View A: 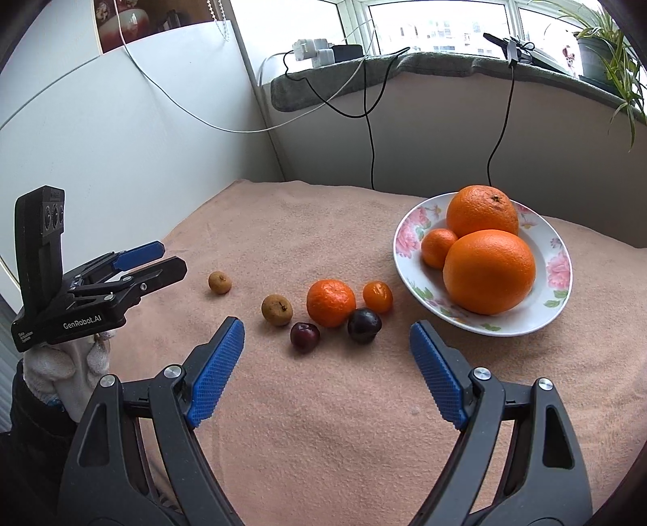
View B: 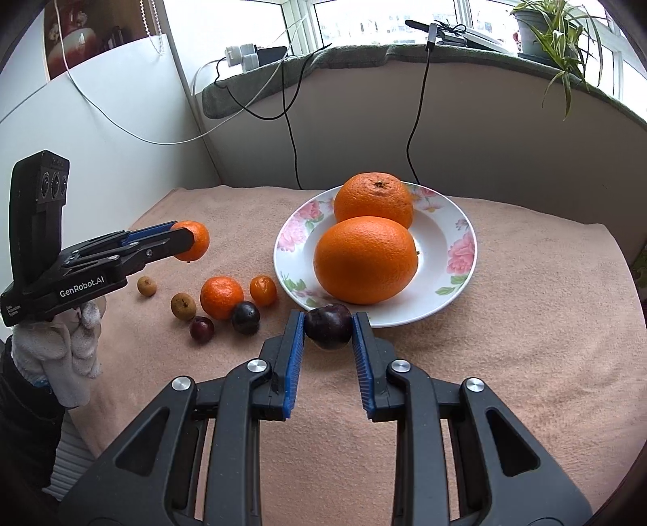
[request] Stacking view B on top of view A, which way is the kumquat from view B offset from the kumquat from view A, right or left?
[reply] left
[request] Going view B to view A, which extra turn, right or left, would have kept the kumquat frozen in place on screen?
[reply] right
